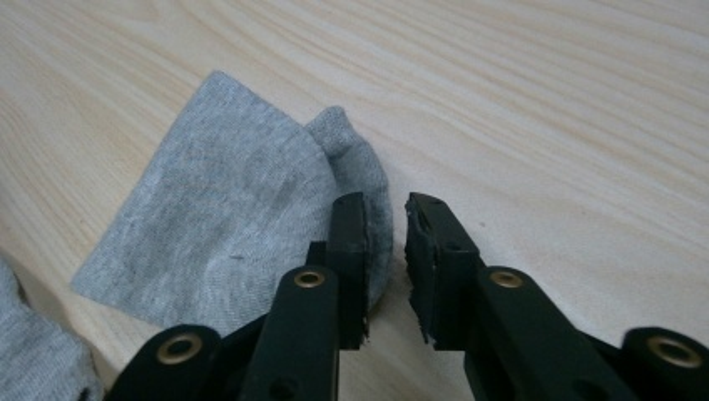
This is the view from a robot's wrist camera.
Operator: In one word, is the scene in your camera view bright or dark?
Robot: Bright
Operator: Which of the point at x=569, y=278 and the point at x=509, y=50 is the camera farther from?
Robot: It would be the point at x=509, y=50.
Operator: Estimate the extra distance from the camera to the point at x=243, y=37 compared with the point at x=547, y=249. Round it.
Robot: Something like 2 inches.
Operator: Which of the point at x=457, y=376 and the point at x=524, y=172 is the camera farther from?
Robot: the point at x=524, y=172
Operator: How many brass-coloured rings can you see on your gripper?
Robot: There are four brass-coloured rings on the gripper.
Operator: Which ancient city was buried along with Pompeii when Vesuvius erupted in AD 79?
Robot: Herculaneum
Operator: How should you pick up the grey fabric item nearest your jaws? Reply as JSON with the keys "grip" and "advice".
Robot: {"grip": "gentle pinch", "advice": "Close the jaws on an edge of the soft fabric and lift slowly so that it doesn't slip or drag."}
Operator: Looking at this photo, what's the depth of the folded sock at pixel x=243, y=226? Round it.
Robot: I'd say 4 inches.
